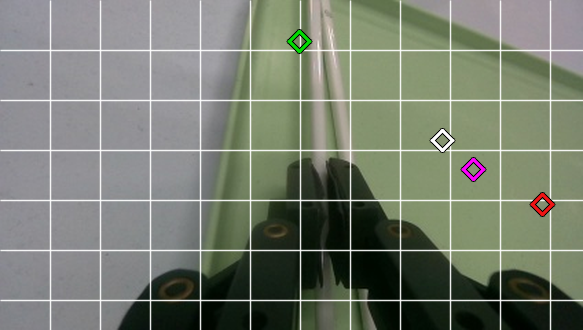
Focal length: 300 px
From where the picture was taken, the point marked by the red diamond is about 17 centimeters away.
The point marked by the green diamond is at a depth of 16 centimeters.
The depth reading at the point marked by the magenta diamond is 17 centimeters.
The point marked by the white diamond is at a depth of 17 centimeters.
